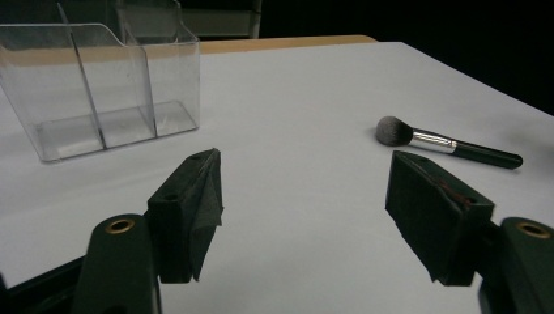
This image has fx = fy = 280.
what depth is the spot at (16, 281) at
Use centimeters. Just the number.

15.0

Measure how far the spot at (362, 162) and the spot at (68, 278) are from each other. Use centimeters. Just the number.

25.9

Depth comparison between the spot at (349, 246) and the spot at (362, 162): which is farther?

spot at (362, 162)

How far off is the spot at (251, 68) from the spot at (349, 246), in centimeters? Just the number.

29.1

Compare the spot at (68, 278) with the spot at (207, 105): which one is closer to the camera?

spot at (68, 278)

Which is closest to the camera between the spot at (251, 68) and the spot at (361, 240)?

spot at (361, 240)

